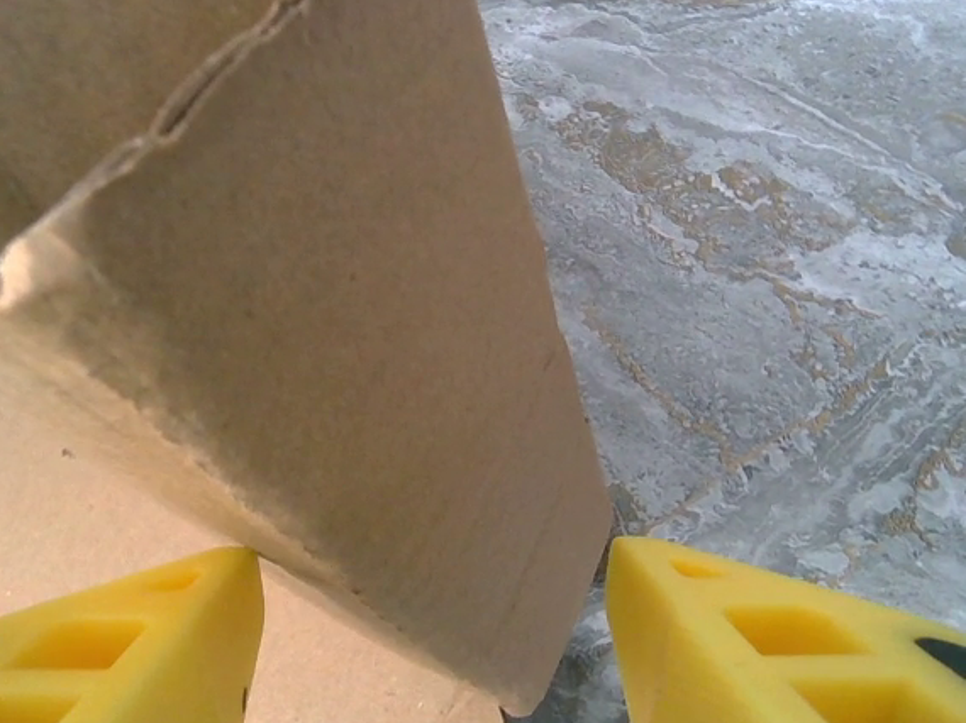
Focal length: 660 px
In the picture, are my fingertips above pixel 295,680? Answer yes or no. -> Yes
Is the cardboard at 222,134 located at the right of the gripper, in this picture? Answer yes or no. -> No
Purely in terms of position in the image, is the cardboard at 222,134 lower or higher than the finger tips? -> Higher
